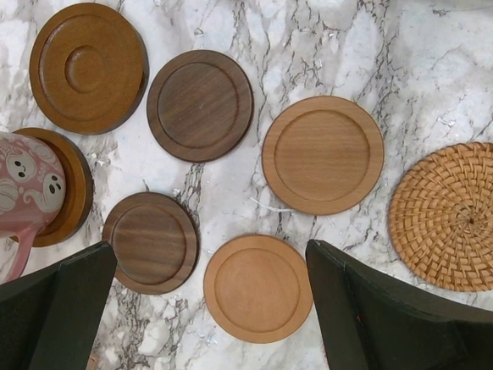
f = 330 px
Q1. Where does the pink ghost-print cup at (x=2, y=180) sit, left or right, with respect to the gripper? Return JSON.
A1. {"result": "left"}

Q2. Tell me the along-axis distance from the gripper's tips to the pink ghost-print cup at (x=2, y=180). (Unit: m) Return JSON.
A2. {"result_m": 0.078}

